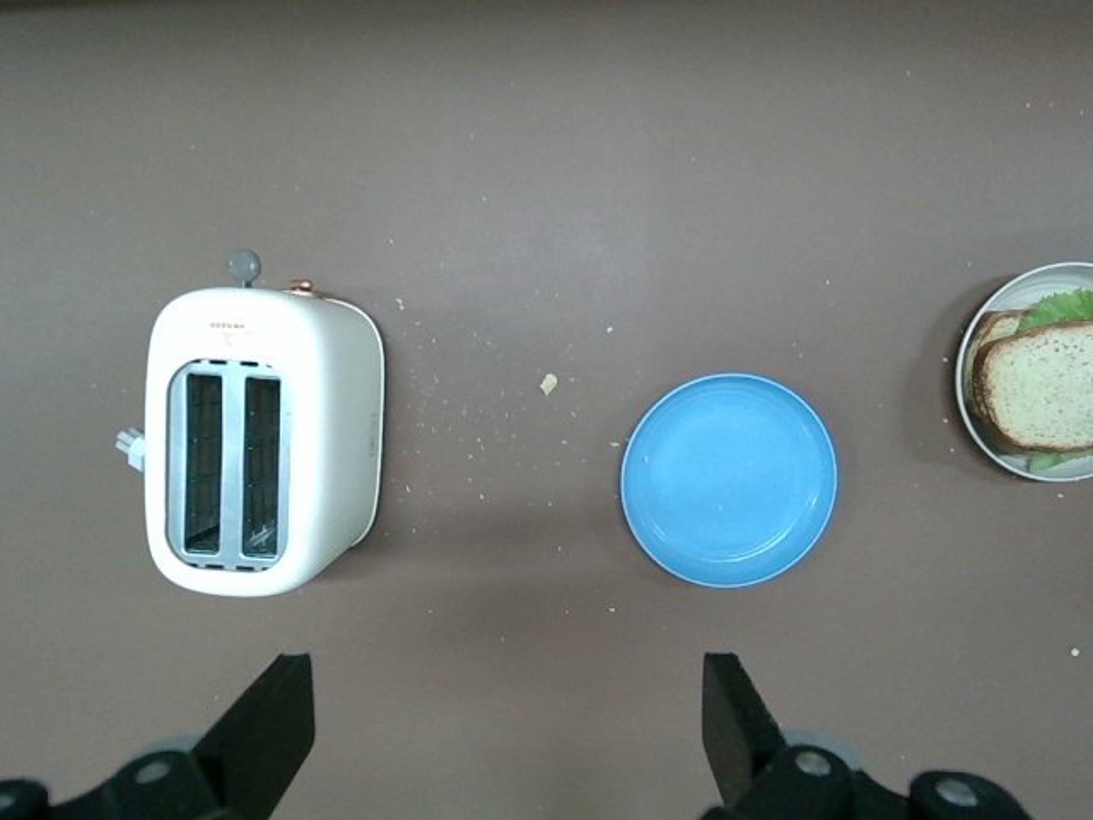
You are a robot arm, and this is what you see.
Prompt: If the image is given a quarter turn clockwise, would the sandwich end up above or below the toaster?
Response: below

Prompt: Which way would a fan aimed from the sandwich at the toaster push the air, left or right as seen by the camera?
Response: left

